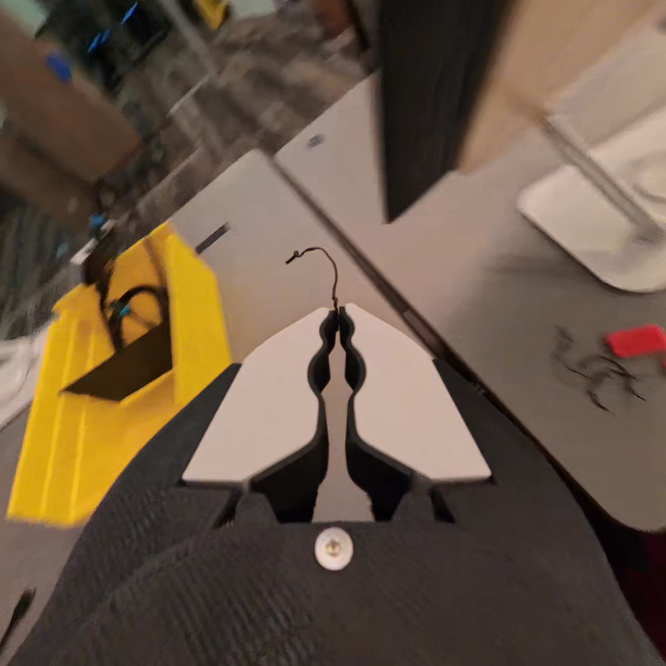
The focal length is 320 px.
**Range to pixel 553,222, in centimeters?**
33.5

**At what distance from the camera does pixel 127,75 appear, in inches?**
159.2

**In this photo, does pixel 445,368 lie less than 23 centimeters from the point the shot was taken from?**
Yes.

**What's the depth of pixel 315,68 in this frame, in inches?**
89.1

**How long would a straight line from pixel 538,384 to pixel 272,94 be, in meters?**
2.897

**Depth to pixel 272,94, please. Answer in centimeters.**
239.8

